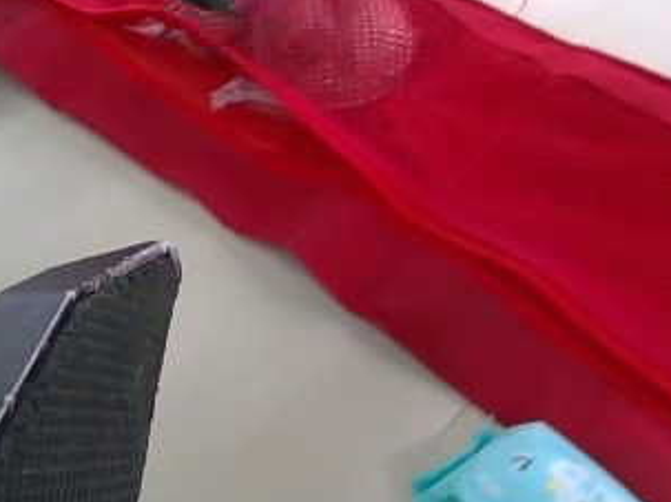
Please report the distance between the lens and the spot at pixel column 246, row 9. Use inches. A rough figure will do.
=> Depth: 15 in.
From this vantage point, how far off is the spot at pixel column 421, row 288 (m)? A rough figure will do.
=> That's 0.28 m.
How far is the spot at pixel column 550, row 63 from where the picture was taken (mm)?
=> Approximately 379 mm.
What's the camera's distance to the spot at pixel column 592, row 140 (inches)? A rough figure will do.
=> About 14 in.
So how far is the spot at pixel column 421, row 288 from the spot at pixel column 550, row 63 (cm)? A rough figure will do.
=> I get 15 cm.
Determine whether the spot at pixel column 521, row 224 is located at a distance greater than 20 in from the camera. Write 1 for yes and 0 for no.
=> 0
